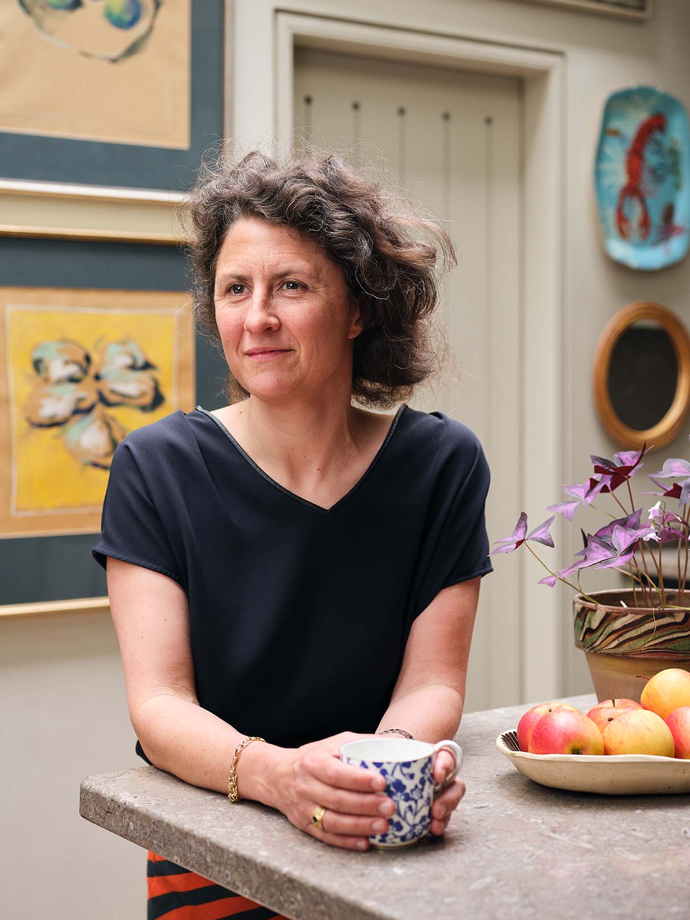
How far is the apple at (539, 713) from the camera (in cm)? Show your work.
Endpoints: (519, 749), (575, 707)
Physical span ≈ 7.5 cm
Span in pixels = √((575 − 519)² + (749 − 707)²) = 70 px
Focal length ≈ 1080 px
Distance from the camera = focal length × physical span / span in pixels = 1080 × 7.5 / 70 = 115.7 cm
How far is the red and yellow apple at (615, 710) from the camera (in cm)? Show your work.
Endpoints: (595, 724), (634, 700)
Physical span ≈ 4.9 cm
Span in pixels = √((634 − 595)² + (724 − 700)²) = 46 px
Distance from the camera = focal length × physical span / span in pixels = 1080 × 4.9 / 46 = 115.0 cm
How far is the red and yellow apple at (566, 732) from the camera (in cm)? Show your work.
Endpoints: (529, 740), (603, 740)
Physical span ≈ 7.7 cm
Span in pixels = 603 − 529 = 74 px
Distance from the camera = focal length × physical span / span in pixels = 1080 × 7.7 / 74 = 112.4 cm
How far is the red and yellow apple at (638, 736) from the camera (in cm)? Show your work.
Endpoints: (602, 735), (673, 738)
Physical span ≈ 7.3 cm
Span in pixels = √((673 − 602)² + (738 − 735)²) = 71 px
Distance from the camera = focal length × physical span / span in pixels = 1080 × 7.3 / 71 = 111.0 cm
